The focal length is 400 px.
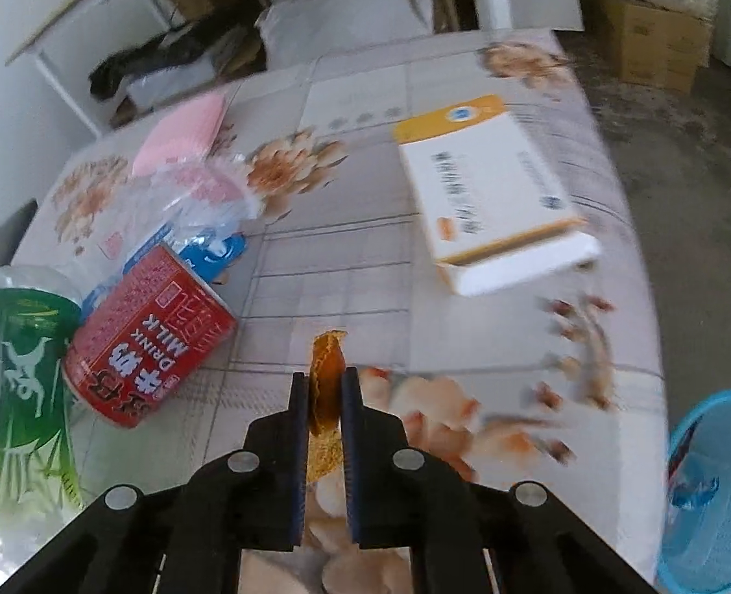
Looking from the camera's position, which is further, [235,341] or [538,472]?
[235,341]

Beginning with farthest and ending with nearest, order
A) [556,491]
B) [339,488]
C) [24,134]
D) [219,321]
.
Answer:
[24,134] > [219,321] > [339,488] > [556,491]

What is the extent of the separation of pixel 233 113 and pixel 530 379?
376 mm

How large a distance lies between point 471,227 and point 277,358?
11.9cm

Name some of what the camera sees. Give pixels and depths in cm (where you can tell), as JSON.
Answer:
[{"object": "green plastic bottle", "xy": [24, 377], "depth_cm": 14.8}, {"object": "orange peel", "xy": [325, 377], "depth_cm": 11.3}, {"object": "red milk can", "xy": [150, 340], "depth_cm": 16.8}, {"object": "pink packet", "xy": [184, 131], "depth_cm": 33.0}, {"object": "blue waste basket", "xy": [727, 496]}]

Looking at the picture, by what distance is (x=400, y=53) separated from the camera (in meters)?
0.341

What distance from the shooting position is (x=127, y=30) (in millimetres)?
1023

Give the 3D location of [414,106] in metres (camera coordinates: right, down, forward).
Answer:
(0.042, -0.149, 0.287)

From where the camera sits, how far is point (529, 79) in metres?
0.273

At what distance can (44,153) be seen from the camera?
3.606 ft

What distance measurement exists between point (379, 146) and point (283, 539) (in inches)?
10.24

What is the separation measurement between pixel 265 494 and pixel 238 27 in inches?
47.14

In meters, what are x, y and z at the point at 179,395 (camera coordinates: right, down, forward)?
(-0.107, 0.058, 0.209)

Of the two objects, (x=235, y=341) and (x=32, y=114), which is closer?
(x=235, y=341)

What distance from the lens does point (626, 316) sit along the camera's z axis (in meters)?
0.173

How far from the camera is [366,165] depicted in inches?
10.45

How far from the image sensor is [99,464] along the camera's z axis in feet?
0.641

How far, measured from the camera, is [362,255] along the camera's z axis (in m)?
0.226
